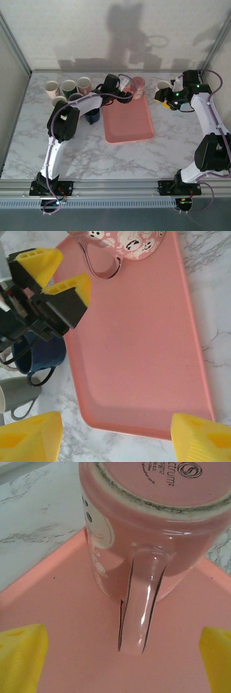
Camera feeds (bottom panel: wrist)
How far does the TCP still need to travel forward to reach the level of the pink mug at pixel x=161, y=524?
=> I'd say 0.3in.
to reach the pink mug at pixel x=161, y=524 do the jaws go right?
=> Yes
